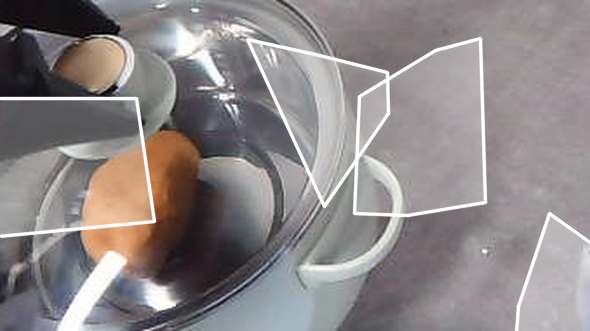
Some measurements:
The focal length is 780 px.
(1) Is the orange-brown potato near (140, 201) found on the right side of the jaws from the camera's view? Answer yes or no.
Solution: No.
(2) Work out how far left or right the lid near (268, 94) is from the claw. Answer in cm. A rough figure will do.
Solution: Left 3 cm.
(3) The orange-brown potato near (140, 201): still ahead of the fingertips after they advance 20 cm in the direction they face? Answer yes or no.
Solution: Yes.
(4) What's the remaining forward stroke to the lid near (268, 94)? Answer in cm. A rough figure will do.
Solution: 35 cm.
